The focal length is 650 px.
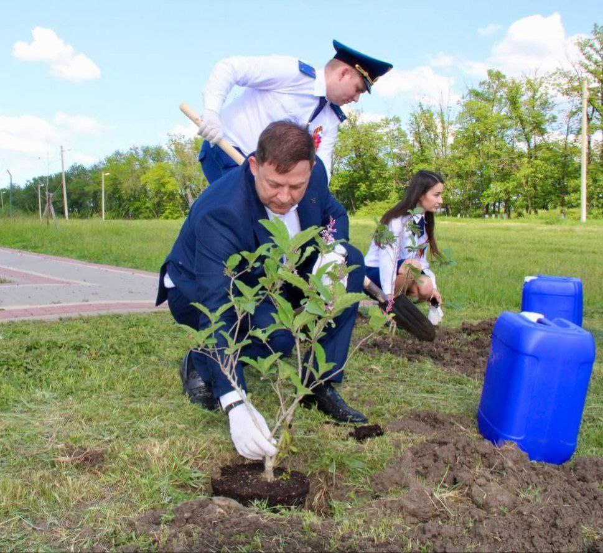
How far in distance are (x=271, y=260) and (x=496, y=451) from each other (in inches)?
41.7

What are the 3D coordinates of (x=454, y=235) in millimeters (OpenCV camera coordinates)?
(4006, -1075, 16938)

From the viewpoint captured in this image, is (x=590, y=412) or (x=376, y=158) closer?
(x=590, y=412)

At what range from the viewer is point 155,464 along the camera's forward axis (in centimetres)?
225

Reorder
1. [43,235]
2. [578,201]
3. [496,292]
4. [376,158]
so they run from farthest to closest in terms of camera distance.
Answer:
[376,158]
[578,201]
[43,235]
[496,292]

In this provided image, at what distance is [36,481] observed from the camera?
212 cm

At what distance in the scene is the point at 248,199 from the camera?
2.63m

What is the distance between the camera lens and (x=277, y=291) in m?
2.17

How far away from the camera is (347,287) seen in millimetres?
3043

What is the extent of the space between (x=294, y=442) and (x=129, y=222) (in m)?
27.2

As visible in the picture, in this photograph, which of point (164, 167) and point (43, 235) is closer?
point (43, 235)

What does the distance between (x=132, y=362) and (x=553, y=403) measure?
2359 mm

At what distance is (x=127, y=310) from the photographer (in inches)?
222

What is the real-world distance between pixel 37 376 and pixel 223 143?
62.9 inches

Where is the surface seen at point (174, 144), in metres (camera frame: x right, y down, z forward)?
(-10.56, -11.03, 53.84)

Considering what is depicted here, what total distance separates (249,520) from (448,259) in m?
3.14

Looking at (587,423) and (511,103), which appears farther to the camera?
(511,103)

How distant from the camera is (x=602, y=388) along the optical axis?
3.58 m

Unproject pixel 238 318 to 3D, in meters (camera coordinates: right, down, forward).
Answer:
(-0.23, 0.15, 2.32)

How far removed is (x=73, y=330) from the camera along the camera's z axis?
4.52 m

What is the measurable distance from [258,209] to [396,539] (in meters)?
1.41

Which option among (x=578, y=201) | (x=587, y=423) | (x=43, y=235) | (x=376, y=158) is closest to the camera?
(x=587, y=423)

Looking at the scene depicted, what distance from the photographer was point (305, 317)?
2.02 m
